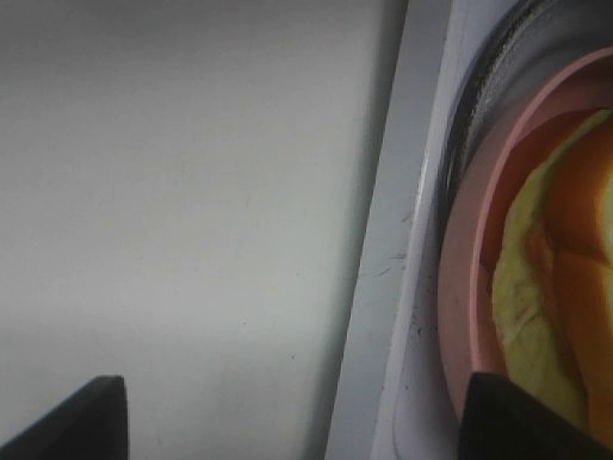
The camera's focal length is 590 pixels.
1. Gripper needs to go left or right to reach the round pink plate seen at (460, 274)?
Going by the photo, right.
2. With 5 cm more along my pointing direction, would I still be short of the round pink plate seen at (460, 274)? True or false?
True.
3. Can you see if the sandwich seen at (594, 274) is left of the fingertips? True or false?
False.
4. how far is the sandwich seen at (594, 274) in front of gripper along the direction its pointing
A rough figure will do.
Estimated 9 cm.
